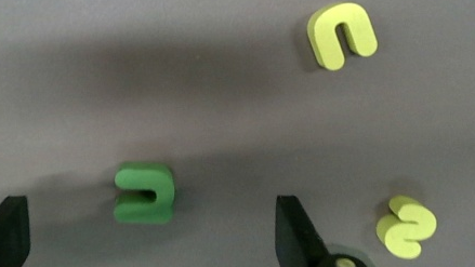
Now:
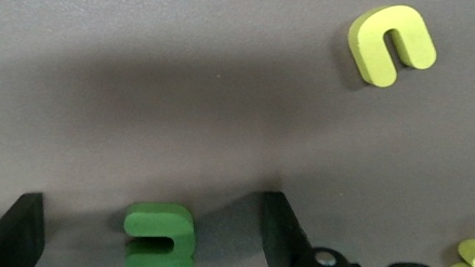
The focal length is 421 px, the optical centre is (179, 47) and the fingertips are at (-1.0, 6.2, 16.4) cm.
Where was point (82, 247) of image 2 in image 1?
[77, 197]
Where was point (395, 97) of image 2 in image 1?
[343, 79]
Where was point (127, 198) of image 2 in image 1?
[117, 157]
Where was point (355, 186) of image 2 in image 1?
[308, 152]
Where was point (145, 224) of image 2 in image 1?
[132, 179]
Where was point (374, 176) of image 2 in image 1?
[324, 144]
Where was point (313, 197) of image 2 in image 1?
[274, 160]
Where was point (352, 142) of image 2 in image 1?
[307, 115]
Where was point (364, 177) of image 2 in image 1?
[316, 145]
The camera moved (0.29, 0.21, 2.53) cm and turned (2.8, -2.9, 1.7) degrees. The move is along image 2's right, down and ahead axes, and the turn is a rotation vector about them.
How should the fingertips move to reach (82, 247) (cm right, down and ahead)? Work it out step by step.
In image 1: (77, 197)
Lens distortion: small
Corrected for the turn = (77, 197) rotated by (-2.8, 2.9, -1.7) degrees = (102, 222)
Disparity in y = 222 − 247 = -25 px
Pixels from centre = 222 − 47 = 175 px
Depth = (focal length × move down − pixels from centre × move ahead) / disparity = (421 × 0.21 − 175 × 2.53) / (-25) = (88.41 − 442.75) / (-25) = -354.34 / (-25) = 14.2 cm
Right of the camera = (x − centre x) × depth / focal length = (82 − 179) × 14.2 / 421 = -3.3 cm
Down from the camera = (y − centre y) × depth / focal length = (247 − 47) × 14.2 / 421 = 6.7 cm
Offset = (right, down, depth) − fingertips = (-3.3, 6.7, 14.2) − (-1.0, 6.2, 16.4) = (-2.3, 0.5, -2.2) cm
Would the fingertips close on that exact spot? maybe
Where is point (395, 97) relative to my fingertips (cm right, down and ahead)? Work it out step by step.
In image 1: (343, 79)
Lens distortion: small
Corrected for the turn = (343, 79) rotated by (-2.8, 2.9, -1.7) degrees = (370, 95)
Disparity in x = 370 − 395 = -25 px
Pixels from centre = 370 − 179 = 191 px
Depth = (focal length × move right − pixels from centre × move ahead) / disparity = (421 × 0.29 − 191 × 2.53) / (-25) = (122.09 − 483.23) / (-25) = -361.14 / (-25) = 14.4 cm
Right of the camera = (x − centre x) × depth / focal length = (395 − 179) × 14.4 / 421 = 7.4 cm
Down from the camera = (y − centre y) × depth / focal length = (97 − 47) × 14.4 / 421 = 1.7 cm
Offset = (right, down, depth) − fingertips = (7.4, 1.7, 14.4) − (-1.0, 6.2, 16.4) = (8.4, -4.5, -2.0) cm
Would the fingertips close on that exact spot? no
